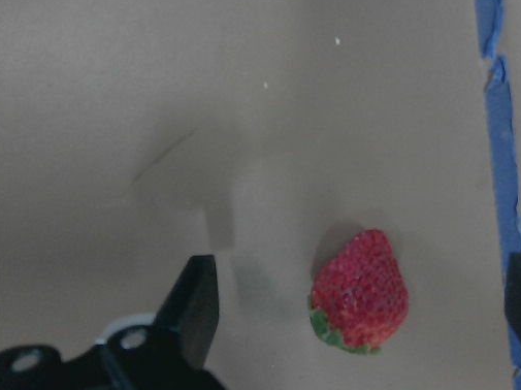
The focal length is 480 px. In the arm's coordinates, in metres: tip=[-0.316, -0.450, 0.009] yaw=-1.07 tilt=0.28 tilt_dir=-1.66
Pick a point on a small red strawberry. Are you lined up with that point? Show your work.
Small red strawberry: at (360, 293)
Going straight down, the gripper lands at: (360, 266)
Error right in the image ≈ -0.003 m
Error up in the image ≈ -0.003 m
Image right, in the arm's axes = (cos(yaw), sin(yaw)) = (cos(-1.07), sin(-1.07)) = (0.480, -0.877)
Image up, in the arm's axes = (-sin(yaw), cos(yaw)) = (0.877, 0.480)
Move = error right × image right + error up × image up = -0.003 × (0.480, -0.877) + (-0.003) × (0.877, 0.480) = (-0.004, 0.001) m
Target = tip + move = (-0.316, -0.450) + (-0.004, 0.001) = (-0.320, -0.449) m
Distance to move = √((-0.004)² + 0.001²) = 0.004 m
Lined up (within 0.02 m)? 0.004 < 0.02, so yes
